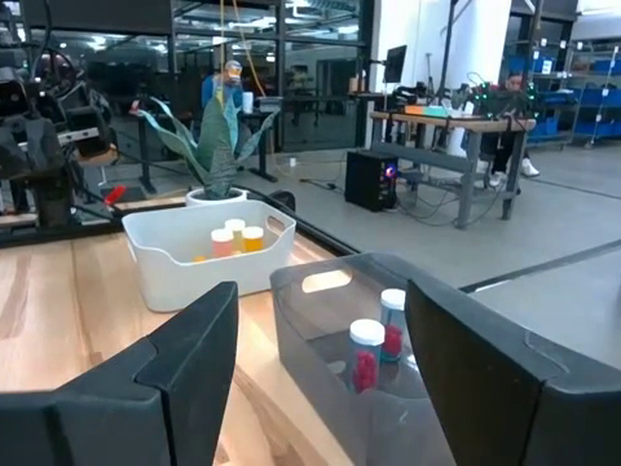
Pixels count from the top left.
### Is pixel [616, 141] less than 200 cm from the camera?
no

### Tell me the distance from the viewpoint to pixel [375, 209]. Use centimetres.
363.2 cm

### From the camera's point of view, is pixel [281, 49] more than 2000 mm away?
yes

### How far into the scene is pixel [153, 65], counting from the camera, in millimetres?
3782 mm

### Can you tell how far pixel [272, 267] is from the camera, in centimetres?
50.4 cm

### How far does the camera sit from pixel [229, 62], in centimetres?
429.7 cm

